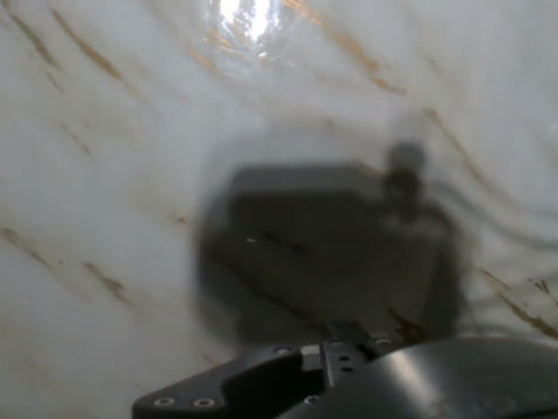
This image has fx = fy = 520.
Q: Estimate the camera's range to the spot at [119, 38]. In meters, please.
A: About 0.386 meters from the camera.
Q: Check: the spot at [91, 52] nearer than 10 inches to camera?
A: No.
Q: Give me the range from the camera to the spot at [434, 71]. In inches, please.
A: Somewhere near 15.9 inches.
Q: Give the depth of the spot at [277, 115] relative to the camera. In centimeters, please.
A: 40.6 centimeters.
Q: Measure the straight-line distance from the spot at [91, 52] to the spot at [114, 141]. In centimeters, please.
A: That's roughly 6.7 centimeters.
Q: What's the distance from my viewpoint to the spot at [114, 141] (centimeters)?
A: I'd say 40.3 centimeters.
